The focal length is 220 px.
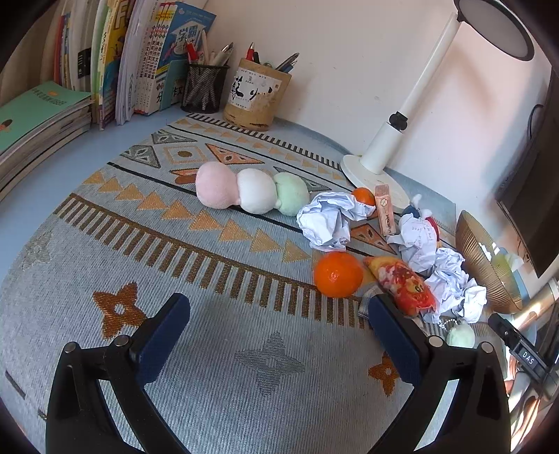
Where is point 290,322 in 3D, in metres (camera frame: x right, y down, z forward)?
(0.009, 0.062, 0.140)

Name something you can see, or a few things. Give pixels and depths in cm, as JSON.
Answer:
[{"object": "three-ball plush", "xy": [252, 190], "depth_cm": 18.4}, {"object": "red snack packet", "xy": [402, 285], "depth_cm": 16.8}, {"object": "crumpled paper ball", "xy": [325, 224], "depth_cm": 14.5}]

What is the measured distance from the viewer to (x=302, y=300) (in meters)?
0.15

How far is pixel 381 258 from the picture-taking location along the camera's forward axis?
0.20 metres

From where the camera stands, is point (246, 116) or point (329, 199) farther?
point (246, 116)

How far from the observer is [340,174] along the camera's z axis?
343 mm

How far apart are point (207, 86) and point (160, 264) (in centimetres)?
34.3

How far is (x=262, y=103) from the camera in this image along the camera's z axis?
0.31 m

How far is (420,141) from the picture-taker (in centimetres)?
37.8

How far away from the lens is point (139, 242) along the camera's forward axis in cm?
13.6

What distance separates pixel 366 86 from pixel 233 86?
10.13 inches

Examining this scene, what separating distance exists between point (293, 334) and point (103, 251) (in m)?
0.15

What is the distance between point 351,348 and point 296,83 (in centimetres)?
43.8

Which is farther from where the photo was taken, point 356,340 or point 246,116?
point 246,116

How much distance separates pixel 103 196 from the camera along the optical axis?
14.7 cm

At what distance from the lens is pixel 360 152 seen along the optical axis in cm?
42.8

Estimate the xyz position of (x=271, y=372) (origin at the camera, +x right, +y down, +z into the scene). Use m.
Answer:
(-0.003, 0.085, 0.111)
